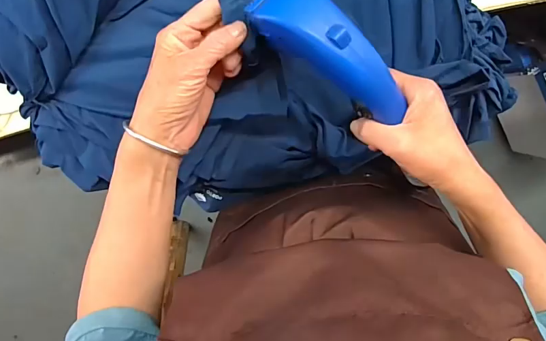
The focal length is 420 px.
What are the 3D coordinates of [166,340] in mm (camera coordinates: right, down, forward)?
(-69, 113, 253)

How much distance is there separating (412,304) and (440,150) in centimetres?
13.4

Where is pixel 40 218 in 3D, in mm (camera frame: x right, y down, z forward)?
(-897, 214, 1447)

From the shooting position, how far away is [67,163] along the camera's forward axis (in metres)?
0.452

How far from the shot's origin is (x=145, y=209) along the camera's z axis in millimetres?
336

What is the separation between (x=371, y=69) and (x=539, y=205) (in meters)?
1.603

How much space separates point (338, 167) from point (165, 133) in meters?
0.258

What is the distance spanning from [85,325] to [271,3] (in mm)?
309

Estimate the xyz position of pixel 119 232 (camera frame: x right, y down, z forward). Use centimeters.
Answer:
(-12.8, 5.5, 33.6)

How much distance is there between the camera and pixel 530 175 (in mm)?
1362

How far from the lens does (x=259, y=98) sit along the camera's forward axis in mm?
385

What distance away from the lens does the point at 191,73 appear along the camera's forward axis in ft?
0.971

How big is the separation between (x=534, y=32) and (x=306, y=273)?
3.485 feet

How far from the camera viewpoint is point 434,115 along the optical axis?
1.036 feet

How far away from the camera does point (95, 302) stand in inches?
13.64

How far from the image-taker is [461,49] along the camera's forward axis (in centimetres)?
43.8

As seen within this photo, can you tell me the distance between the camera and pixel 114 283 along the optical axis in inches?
13.44
